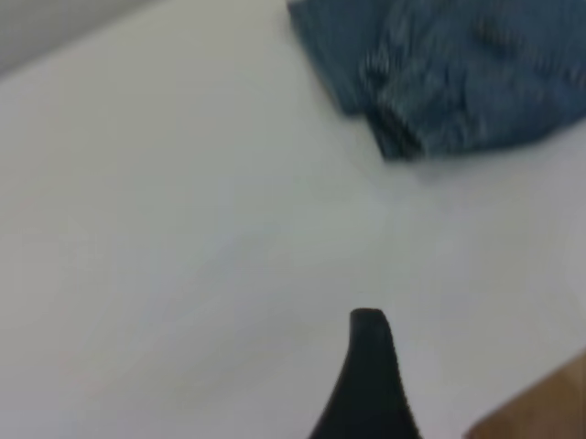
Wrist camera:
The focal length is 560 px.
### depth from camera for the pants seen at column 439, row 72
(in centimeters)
around 51.0cm

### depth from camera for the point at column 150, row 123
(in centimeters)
around 59.0cm

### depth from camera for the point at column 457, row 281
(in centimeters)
around 46.7cm

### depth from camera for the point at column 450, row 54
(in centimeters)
around 51.9cm

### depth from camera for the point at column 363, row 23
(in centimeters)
around 58.8cm

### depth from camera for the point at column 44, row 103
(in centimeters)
around 62.5cm

